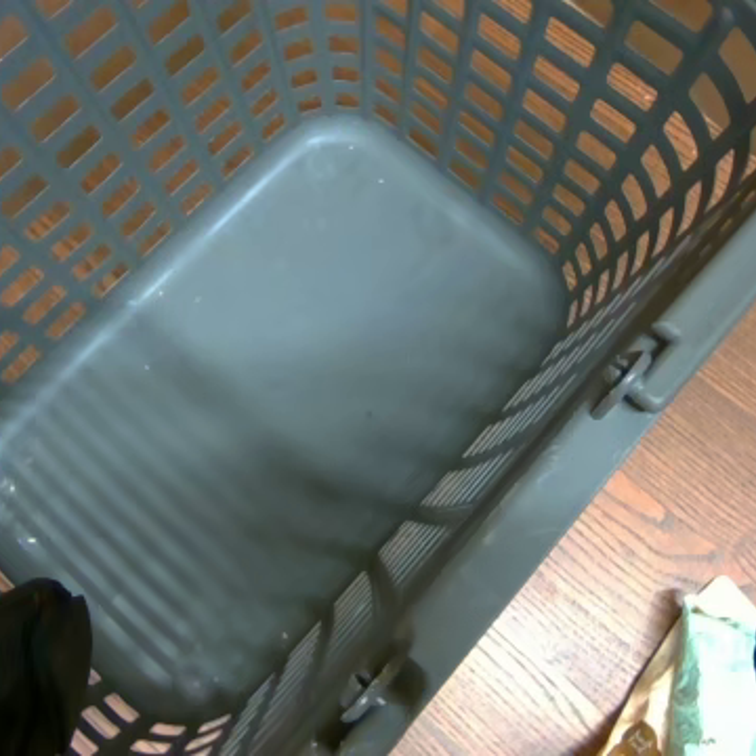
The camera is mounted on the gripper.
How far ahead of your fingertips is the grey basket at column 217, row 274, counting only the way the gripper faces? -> That'd be 36.6 cm.
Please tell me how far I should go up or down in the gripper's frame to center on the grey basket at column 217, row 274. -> It's 6.4 cm down in the gripper's frame.
